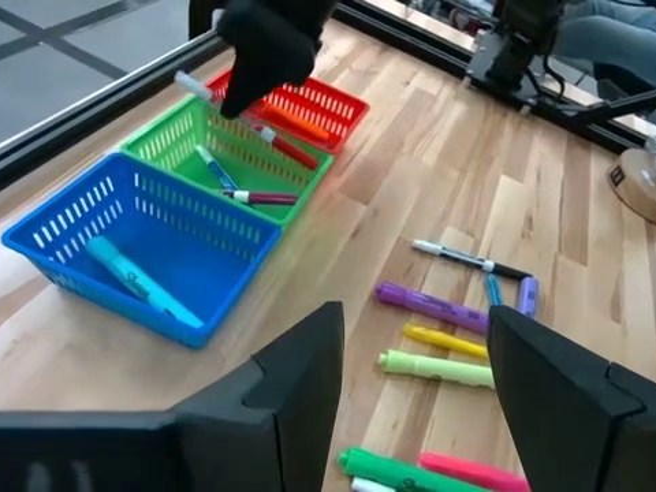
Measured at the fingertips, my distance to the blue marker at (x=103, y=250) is 33.1 cm.
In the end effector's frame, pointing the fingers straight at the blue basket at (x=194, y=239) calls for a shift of 18.0 cm to the left and 7.1 cm down.
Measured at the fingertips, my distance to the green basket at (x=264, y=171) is 39.1 cm.
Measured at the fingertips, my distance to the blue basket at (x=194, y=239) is 33.7 cm.
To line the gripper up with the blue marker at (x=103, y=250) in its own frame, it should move 23.2 cm to the left and 6.3 cm down.
